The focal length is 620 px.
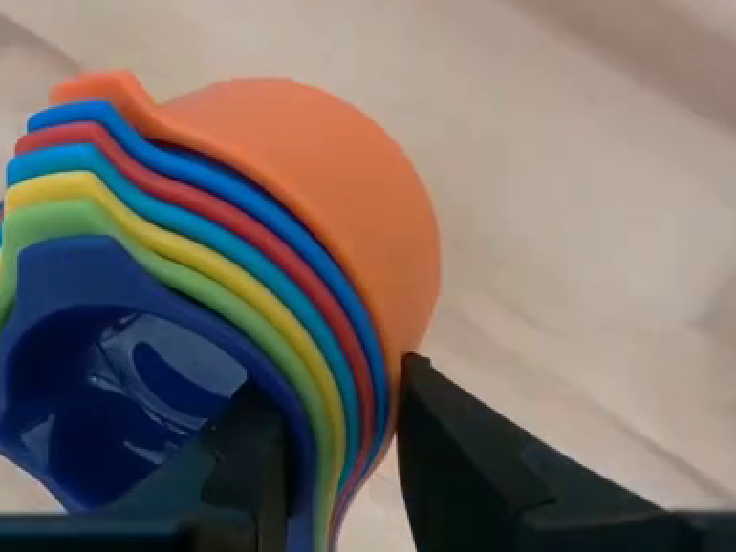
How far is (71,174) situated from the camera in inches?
3.18

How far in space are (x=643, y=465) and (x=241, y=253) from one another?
0.24 metres

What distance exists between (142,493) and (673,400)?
248 mm

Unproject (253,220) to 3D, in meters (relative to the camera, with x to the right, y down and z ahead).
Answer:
(-0.016, -0.008, 0.085)

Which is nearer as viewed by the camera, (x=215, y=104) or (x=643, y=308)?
(x=215, y=104)

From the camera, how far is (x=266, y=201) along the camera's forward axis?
8.6 cm

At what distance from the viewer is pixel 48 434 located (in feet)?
0.34

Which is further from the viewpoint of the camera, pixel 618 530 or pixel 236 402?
pixel 236 402

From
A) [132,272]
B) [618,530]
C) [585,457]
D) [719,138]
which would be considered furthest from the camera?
[585,457]

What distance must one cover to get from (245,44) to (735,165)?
195 mm

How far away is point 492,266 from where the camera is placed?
0.855ft

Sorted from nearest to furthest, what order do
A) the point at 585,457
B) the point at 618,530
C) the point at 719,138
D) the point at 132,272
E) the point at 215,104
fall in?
the point at 618,530 < the point at 132,272 < the point at 215,104 < the point at 719,138 < the point at 585,457

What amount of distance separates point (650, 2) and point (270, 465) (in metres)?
0.24

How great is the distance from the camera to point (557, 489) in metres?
0.07

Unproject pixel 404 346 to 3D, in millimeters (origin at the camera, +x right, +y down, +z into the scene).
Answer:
(6, 12, 108)

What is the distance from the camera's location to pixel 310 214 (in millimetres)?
87

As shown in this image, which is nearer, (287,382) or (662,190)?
(287,382)

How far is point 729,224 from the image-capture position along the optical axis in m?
0.25

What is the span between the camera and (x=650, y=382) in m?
0.26

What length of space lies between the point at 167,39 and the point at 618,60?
0.18 meters

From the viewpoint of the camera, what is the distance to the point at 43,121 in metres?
0.09

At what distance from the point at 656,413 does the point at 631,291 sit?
0.166 feet

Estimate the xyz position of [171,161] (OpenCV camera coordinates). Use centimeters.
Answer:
(-2.8, -1.6, 8.4)
